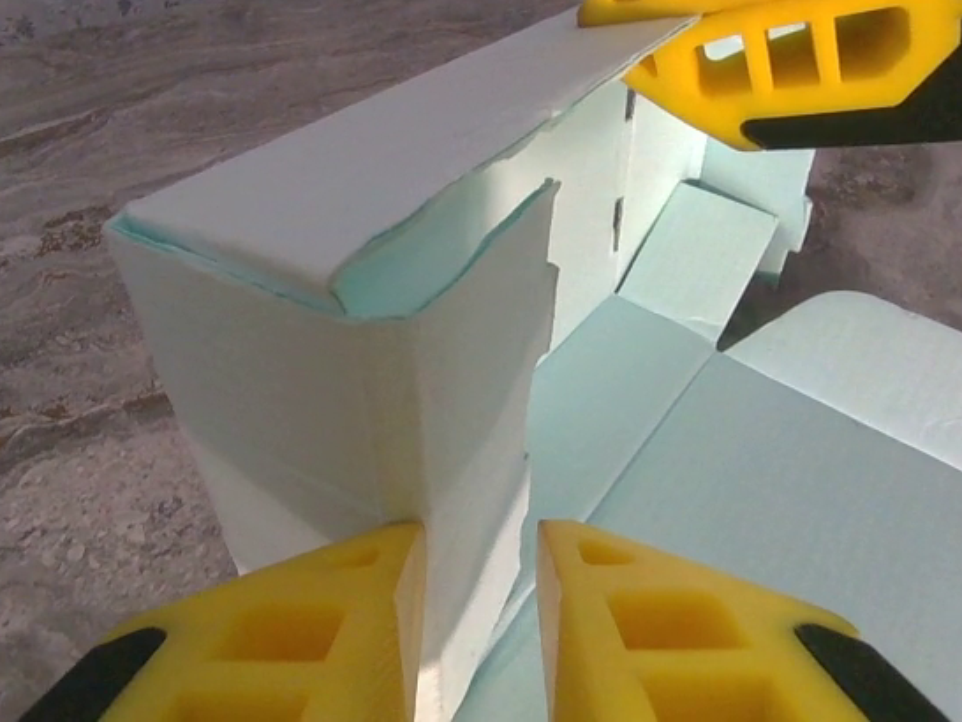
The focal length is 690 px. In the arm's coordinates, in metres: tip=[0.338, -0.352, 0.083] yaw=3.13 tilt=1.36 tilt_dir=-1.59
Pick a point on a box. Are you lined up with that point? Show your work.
Box: at (333, 370)
Going straight down, the gripper lands at: (459, 701)
Offset right in the picture ≈ -0.017 m
Offset up in the picture ≈ 0.001 m
Picture right, in the arm's axes = (cos(yaw), sin(yaw)) = (cos(3.13), sin(3.13)) = (-1.000, 0.012)
Picture up, in the arm's axes = (-sin(yaw), cos(yaw)) = (-0.012, -1.000)
Move = offset right × picture right + offset up × picture up = -0.017 × (-1.000, 0.012) + 0.001 × (-0.012, -1.000) = (0.017, -0.001) m
Target = tip + move = (0.338, -0.352) + (0.017, -0.001) = (0.355, -0.353) m
Distance to move = √(0.017² + (-0.001)²) = 0.017 m
Lined up (within 0.02 m)? 0.017 < 0.02, so yes
